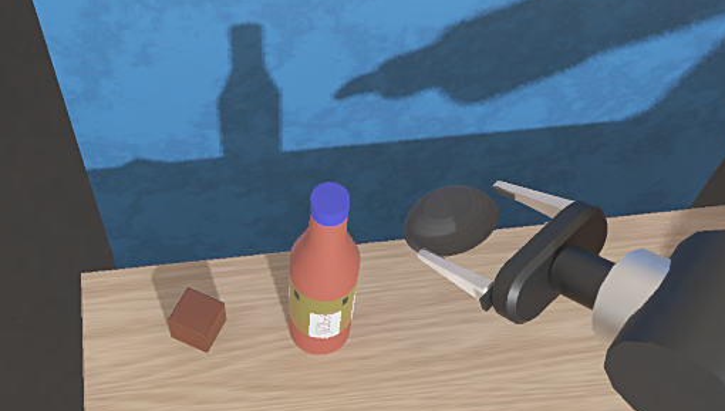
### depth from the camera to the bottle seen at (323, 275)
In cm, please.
77.7 centimeters

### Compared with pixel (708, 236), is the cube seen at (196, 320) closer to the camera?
no

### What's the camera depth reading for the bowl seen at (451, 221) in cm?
82.0 centimeters

